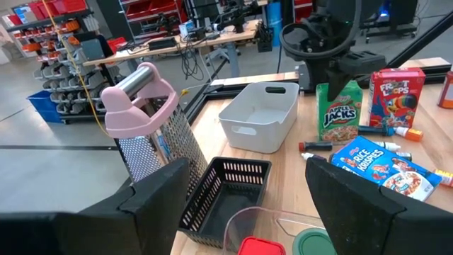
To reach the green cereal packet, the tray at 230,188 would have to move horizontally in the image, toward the right.
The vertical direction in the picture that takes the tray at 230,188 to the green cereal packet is up.
